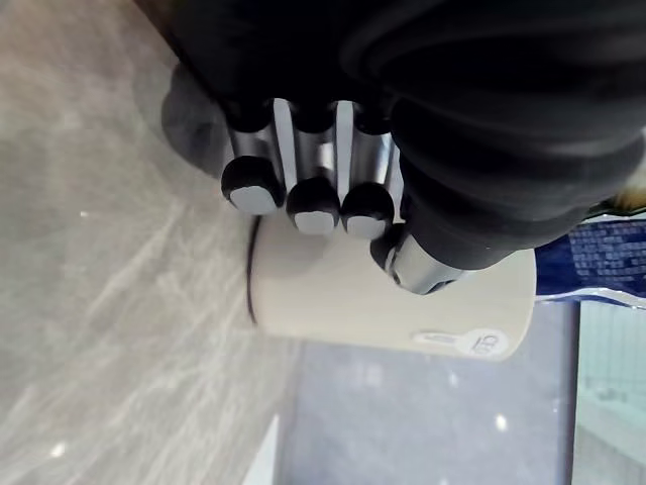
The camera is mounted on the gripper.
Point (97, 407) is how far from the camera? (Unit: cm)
The camera is 6.5 cm from point (97, 407).

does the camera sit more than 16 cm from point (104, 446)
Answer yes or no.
No.

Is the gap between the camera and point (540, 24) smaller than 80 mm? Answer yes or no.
Yes.

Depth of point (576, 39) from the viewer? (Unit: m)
Depth: 0.040 m.

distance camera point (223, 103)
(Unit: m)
Point (223, 103) sits about 0.093 m away.

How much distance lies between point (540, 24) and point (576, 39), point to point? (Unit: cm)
Somewhere around 0.5 cm.

